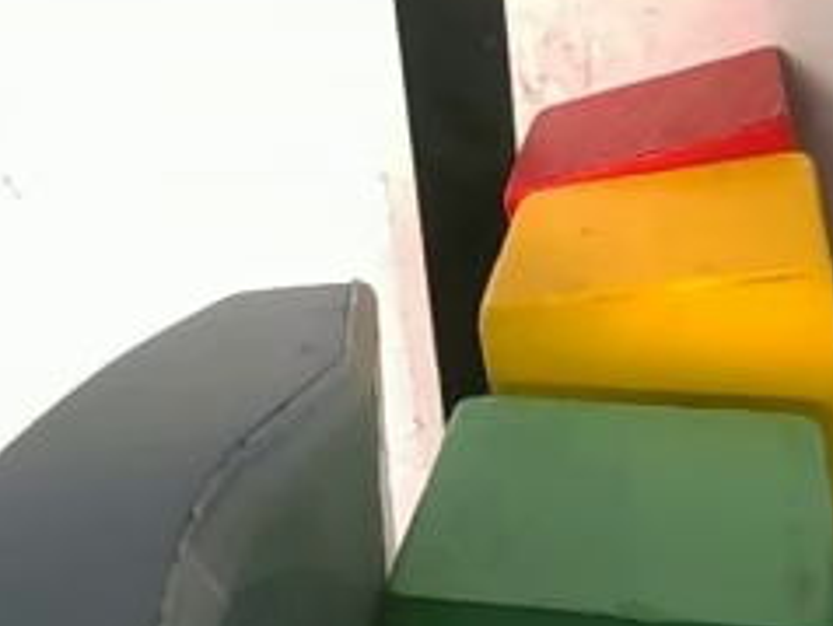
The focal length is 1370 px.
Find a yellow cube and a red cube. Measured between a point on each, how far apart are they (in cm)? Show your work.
Yellow cube: pixel (659, 285), depth ≈ 15.3 cm
Red cube: pixel (715, 110), depth ≈ 19.6 cm
Gap in the image plane ≈ 3.4 cm
Depth gap = 19.6 - 15.3 = 4.3 cm
Straight-line distance = √(gap in the image plane² + depth gap²) = √(3.4² + 4.3²) = 5.5 cm
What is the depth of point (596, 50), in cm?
22.1
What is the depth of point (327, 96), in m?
0.235
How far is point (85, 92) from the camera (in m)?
0.244
